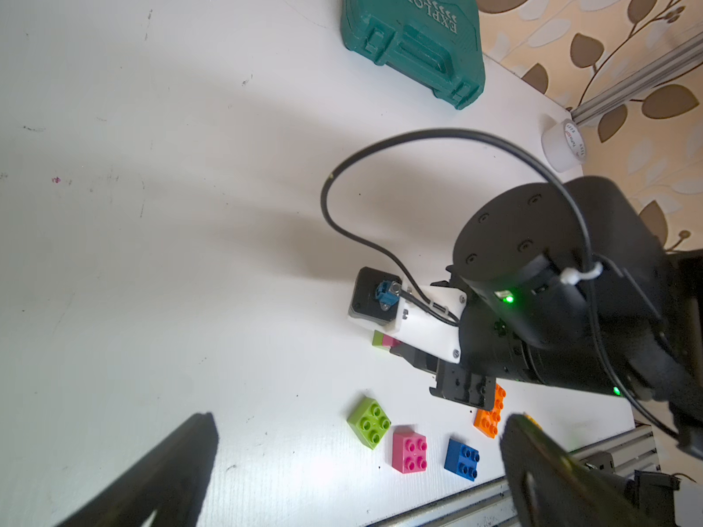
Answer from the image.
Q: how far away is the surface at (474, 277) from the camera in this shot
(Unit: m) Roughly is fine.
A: 0.15m.
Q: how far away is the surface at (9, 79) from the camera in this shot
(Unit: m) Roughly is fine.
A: 0.23m.
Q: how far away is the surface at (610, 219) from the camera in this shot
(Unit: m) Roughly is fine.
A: 0.13m.
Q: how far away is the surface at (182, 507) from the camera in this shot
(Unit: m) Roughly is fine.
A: 0.08m.
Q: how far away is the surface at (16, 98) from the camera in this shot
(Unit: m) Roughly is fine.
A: 0.23m.
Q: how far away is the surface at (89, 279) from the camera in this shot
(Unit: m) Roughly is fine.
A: 0.23m.
